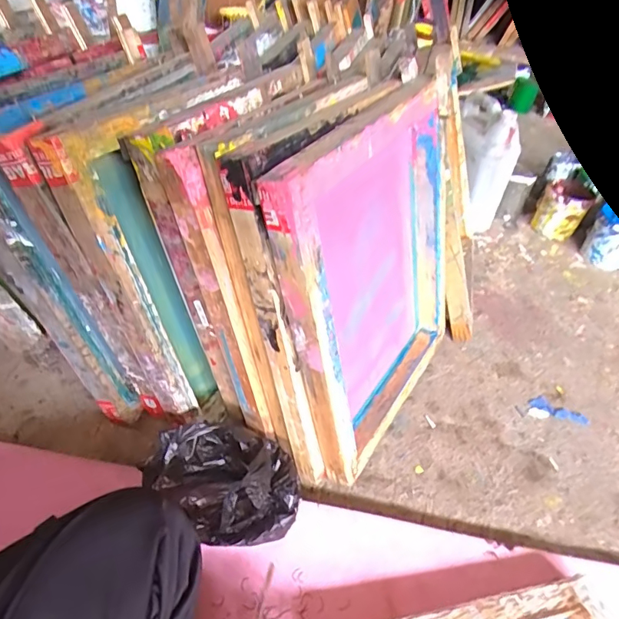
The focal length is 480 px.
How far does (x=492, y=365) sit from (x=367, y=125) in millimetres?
576

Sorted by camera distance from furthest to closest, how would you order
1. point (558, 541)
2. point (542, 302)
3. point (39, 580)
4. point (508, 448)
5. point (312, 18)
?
point (542, 302)
point (312, 18)
point (508, 448)
point (558, 541)
point (39, 580)

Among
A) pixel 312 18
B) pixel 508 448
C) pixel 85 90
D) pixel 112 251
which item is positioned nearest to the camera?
pixel 112 251

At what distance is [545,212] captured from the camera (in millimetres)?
1232

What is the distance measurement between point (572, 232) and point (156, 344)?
1.098 meters

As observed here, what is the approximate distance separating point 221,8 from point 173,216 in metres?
0.834

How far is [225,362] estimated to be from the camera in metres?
0.647

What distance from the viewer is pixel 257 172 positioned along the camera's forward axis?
463 mm

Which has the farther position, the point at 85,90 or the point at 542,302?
the point at 542,302

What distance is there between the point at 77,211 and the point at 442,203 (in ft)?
1.705

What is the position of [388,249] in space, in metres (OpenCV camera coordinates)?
(0.117, -0.089, 0.702)

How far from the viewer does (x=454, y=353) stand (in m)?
0.922

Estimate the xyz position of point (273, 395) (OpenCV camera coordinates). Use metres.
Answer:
(-0.050, 0.119, 0.655)

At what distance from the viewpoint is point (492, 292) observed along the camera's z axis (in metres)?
1.068

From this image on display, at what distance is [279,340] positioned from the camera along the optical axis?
22.08 inches

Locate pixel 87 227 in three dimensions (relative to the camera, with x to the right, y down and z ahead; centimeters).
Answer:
(-23.8, -8.8, 50.9)

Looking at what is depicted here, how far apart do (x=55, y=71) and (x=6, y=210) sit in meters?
0.218

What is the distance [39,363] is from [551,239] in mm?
1211

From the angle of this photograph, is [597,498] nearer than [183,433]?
No

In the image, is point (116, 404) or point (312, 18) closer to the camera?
point (116, 404)

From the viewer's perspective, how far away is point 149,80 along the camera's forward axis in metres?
0.613

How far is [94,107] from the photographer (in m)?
0.551

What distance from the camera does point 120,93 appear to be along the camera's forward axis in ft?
1.901
